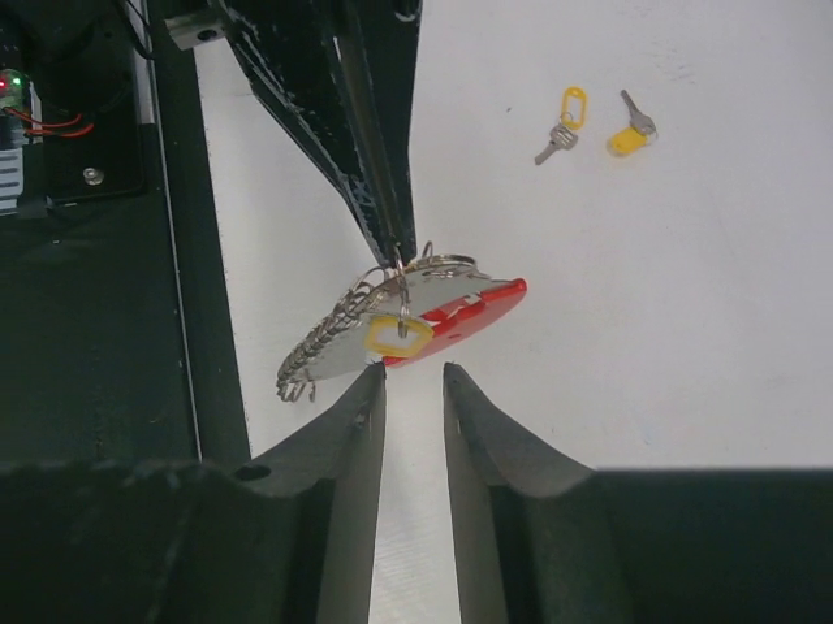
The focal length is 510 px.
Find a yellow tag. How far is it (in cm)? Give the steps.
Position in the image: (383, 341)
Endpoints: (367, 333), (430, 341)
Apparent size = sqrt((430 - 367)^2 + (341 - 333)^2) = 64 px
Physical size: about 2.5 cm
Distance = focal length * physical size / apparent size = 510 * 2.5 / 64 = 19.9 cm
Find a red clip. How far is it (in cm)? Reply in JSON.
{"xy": [458, 319], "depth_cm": 22.0}
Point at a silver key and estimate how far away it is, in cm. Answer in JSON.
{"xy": [562, 137], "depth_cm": 47.2}
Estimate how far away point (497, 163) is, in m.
0.456
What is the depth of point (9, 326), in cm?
35.6
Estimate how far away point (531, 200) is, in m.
0.450
